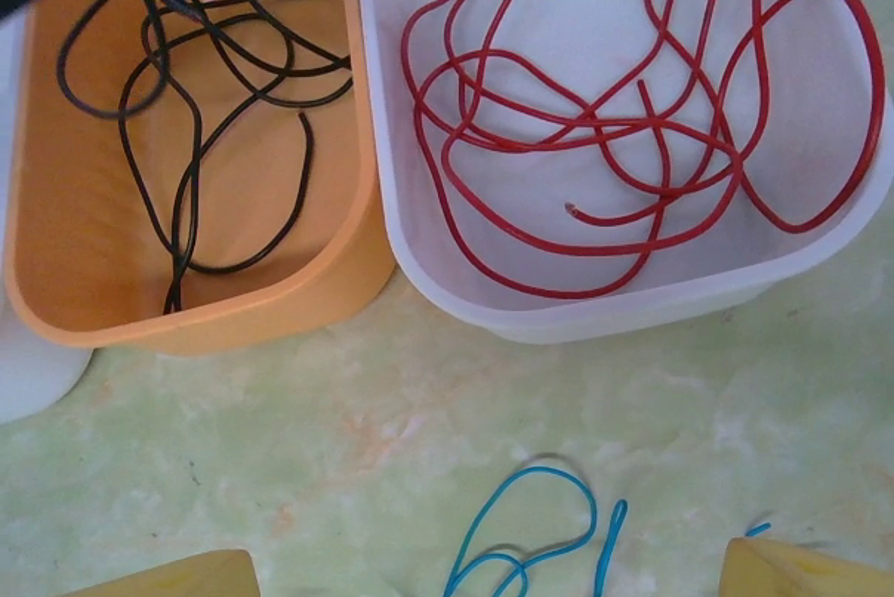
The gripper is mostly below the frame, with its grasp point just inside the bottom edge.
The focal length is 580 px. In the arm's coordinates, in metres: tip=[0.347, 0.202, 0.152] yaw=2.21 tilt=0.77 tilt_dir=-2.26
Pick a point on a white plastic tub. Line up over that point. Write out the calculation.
White plastic tub: pixel (583, 36)
Where the gripper would land: (570, 547)
Offset right in the picture ≈ 0.024 m
Offset up in the picture ≈ 0.232 m
Picture right, in the arm's axes = (cos(yaw), sin(yaw)) = (cos(2.21), sin(2.21)) = (-0.597, 0.803)
Picture up, in the arm's axes = (-sin(yaw), cos(yaw)) = (-0.803, -0.597)
Move = offset right · picture right + offset up · picture up = 0.024 · (-0.597, 0.803) + 0.232 · (-0.803, -0.597) = (-0.201, -0.119) m
Target = tip + move = (0.347, 0.202) + (-0.201, -0.119) = (0.146, 0.083) m
Distance to move = √((-0.201)² + (-0.119)²) = 0.234 m
Lined up already (within 0.02 m)? 0.234 ≥ 0.02, so no
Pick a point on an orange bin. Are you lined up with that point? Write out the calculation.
Orange bin: pixel (86, 271)
Where the gripper would land: (570, 547)
Offset right in the picture ≈ -0.208 m
Offset up in the picture ≈ 0.125 m
Picture right, in the arm's axes = (cos(yaw), sin(yaw)) = (cos(2.21), sin(2.21)) = (-0.597, 0.803)
Picture up, in the arm's axes = (-sin(yaw), cos(yaw)) = (-0.803, -0.597)
Move = offset right · picture right + offset up · picture up = -0.208 · (-0.597, 0.803) + 0.125 · (-0.803, -0.597) = (0.024, -0.242) m
Target = tip + move = (0.347, 0.202) + (0.024, -0.242) = (0.371, -0.040) m
Distance to move = √(0.024² + (-0.242)²) = 0.243 m
Lined up (within 0.02 m)? 0.243 ≥ 0.02, so no
